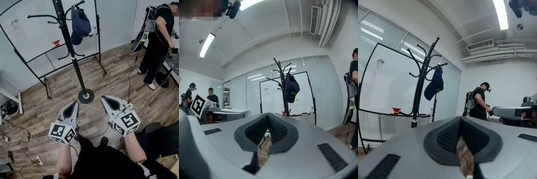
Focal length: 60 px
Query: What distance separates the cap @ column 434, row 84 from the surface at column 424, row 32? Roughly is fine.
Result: 166 centimetres
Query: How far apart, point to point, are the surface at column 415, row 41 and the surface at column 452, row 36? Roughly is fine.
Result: 145 centimetres
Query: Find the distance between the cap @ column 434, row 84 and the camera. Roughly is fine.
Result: 47 centimetres
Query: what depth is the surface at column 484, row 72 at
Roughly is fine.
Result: 204 centimetres
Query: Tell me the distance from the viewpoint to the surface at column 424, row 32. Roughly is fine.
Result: 129 centimetres
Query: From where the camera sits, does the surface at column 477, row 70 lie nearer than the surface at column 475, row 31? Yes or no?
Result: no
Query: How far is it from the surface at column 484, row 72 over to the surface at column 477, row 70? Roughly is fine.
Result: 28 centimetres
